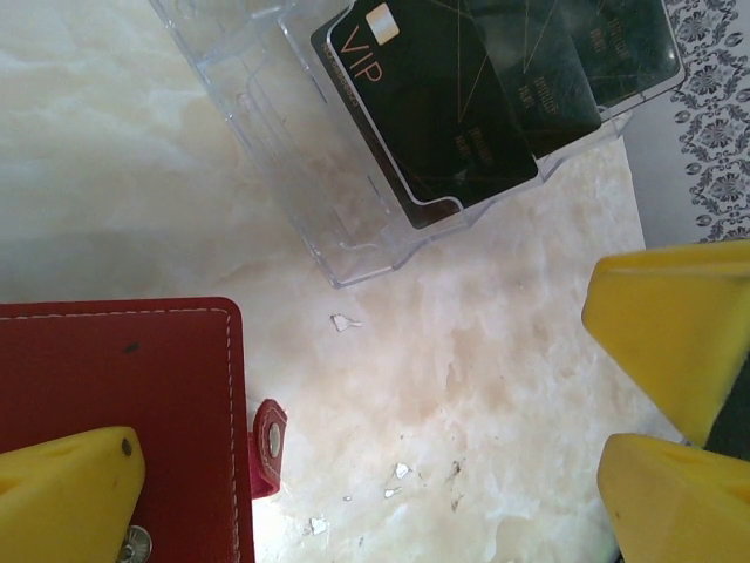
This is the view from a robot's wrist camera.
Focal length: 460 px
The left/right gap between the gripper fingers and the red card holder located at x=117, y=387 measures 6.1 centimeters to the left.
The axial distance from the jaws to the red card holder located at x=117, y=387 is 1.9 centimeters.
